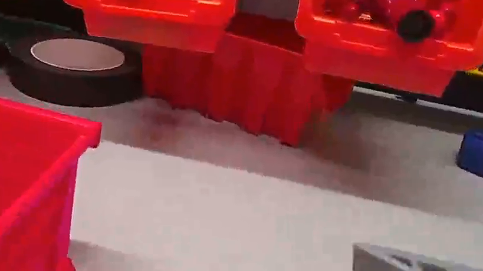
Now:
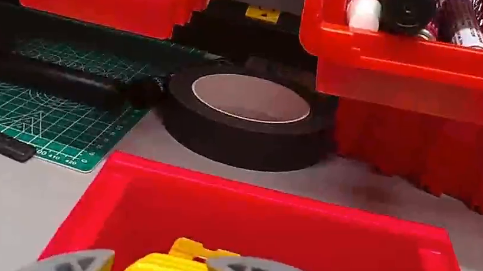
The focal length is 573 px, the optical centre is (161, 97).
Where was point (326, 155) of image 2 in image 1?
[139, 96]
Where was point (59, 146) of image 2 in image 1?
out of view
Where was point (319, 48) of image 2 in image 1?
[77, 1]
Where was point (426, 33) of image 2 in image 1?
out of view
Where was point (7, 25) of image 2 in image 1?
out of view
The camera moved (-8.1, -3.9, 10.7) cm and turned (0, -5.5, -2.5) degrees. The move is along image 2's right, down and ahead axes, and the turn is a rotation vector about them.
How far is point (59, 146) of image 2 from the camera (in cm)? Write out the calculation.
Match in image 1: out of view, so can't triangulate
Depth by eye ≈ 33.0 cm
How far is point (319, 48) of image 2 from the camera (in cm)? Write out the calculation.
Match in image 1: (77, 1)
Lens distortion: small
Without the rotation = (77, 1) rotated by (0, 5.5, 2.5) degrees = (137, 0)
Shift in x = 137 − 319 = -182 px
Pixels from centre = 137 − 161 = -24 px
Depth = (focal length × move right − pixels from centre × move ahead) ÷ shift = (573 × (-8.1) − (-24) × 10.7) ÷ (-182) = (-4641.3 − (-256.8)) ÷ (-182) = -4384.5 ÷ (-182) = 24.1 cm
